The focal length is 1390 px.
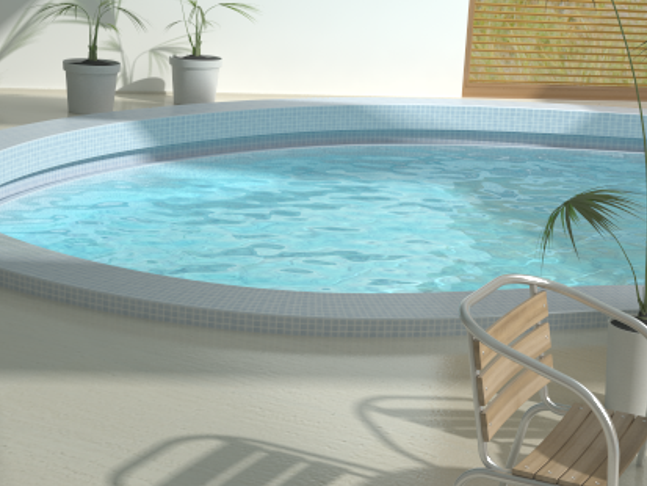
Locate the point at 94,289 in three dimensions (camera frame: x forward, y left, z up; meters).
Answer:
(5.72, 0.92, -0.18)

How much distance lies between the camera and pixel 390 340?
552cm

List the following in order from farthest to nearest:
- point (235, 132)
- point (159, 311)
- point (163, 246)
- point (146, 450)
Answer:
point (235, 132) → point (163, 246) → point (159, 311) → point (146, 450)

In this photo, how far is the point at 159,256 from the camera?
24.8 ft

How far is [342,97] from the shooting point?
11289 millimetres

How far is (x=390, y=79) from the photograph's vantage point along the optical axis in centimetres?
1191

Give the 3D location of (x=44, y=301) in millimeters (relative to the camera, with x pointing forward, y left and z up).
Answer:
(5792, 1133, -237)

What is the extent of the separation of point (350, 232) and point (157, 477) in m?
4.23

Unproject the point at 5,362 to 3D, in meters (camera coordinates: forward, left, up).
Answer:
(5.07, 1.13, -0.42)

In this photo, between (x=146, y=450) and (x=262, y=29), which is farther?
(x=262, y=29)

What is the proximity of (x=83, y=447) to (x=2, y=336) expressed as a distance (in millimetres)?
1121

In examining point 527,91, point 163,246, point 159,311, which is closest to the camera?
point 159,311

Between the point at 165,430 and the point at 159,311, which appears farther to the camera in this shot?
the point at 159,311

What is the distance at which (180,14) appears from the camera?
1128 centimetres

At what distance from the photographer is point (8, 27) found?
11.0 meters

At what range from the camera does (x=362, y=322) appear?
553 cm

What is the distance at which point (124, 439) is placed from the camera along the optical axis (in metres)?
4.44

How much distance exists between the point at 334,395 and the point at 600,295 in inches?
65.1

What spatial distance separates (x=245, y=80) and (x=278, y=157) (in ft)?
4.50

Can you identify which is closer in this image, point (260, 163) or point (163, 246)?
point (163, 246)

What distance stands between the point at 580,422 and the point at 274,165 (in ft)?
21.5

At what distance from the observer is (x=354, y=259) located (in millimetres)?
7700

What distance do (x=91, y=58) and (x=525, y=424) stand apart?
694 cm
